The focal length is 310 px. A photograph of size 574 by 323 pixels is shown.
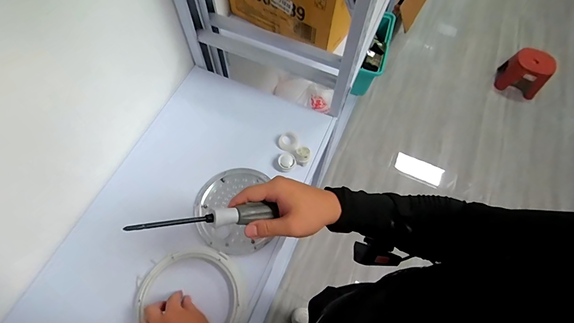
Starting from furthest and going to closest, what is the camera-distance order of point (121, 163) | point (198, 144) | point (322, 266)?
point (322, 266)
point (198, 144)
point (121, 163)

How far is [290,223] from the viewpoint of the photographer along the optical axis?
1.275ft

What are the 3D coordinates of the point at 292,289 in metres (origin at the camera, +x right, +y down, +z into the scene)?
(0.024, 0.612, 1.491)

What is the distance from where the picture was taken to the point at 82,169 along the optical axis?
686mm

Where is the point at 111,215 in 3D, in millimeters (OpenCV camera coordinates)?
(-393, 122, 700)

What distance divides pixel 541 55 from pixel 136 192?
231.4 cm

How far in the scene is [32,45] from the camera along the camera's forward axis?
55.8cm

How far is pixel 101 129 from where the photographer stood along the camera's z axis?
70.4 cm

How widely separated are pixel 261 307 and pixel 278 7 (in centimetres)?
123.0

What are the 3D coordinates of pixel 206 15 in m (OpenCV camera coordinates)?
(-0.192, -0.350, 0.746)

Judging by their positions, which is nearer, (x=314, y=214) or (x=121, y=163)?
(x=314, y=214)

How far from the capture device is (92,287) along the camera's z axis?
605 mm

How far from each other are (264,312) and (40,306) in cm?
101.3

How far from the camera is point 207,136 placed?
32.94 inches

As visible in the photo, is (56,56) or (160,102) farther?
(160,102)

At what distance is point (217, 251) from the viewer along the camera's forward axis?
61.8cm

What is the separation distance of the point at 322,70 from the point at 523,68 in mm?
1917

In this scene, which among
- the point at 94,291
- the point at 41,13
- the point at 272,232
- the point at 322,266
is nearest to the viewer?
the point at 272,232

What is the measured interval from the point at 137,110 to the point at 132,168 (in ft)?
0.461

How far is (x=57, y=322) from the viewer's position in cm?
55.0

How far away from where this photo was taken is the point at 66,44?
1.932 ft

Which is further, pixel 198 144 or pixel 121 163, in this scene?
pixel 198 144
